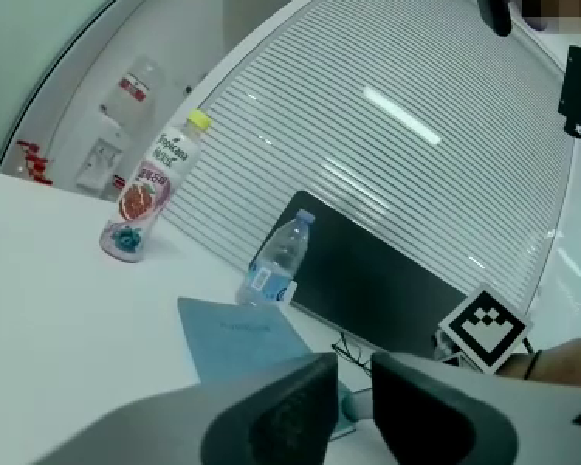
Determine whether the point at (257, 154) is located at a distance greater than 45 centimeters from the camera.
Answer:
Yes.
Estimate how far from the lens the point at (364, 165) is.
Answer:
60.9 centimeters.
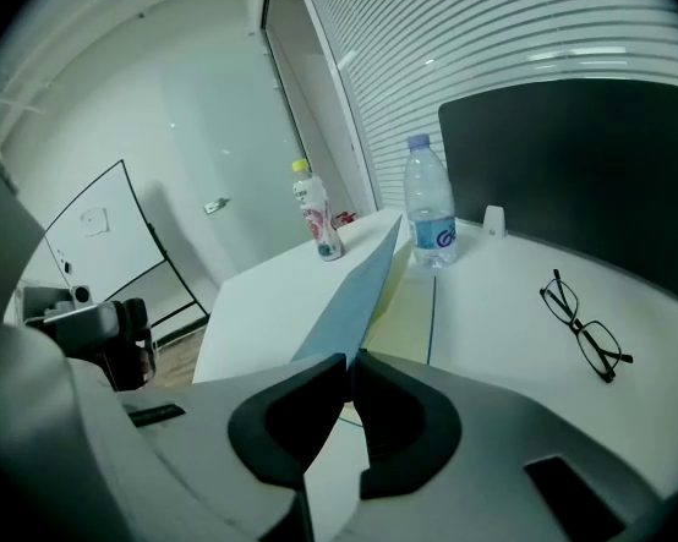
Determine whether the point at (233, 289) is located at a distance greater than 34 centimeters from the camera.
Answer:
Yes.
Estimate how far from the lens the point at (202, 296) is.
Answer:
168.8 centimeters.
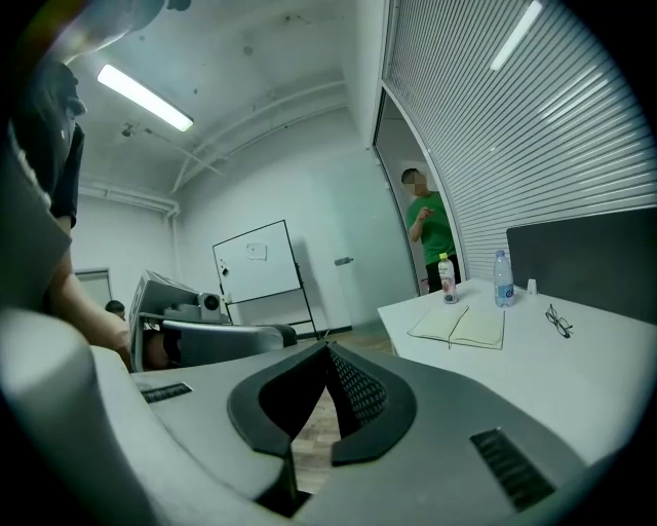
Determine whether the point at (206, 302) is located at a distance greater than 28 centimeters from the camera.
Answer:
No.
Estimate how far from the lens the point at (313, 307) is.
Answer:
216.8 centimeters.
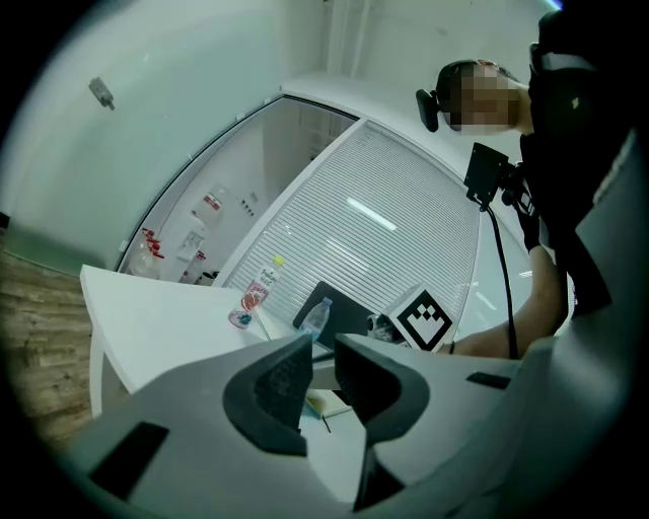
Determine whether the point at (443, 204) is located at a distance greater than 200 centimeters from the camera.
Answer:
No.
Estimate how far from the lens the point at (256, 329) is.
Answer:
40.1 centimeters.
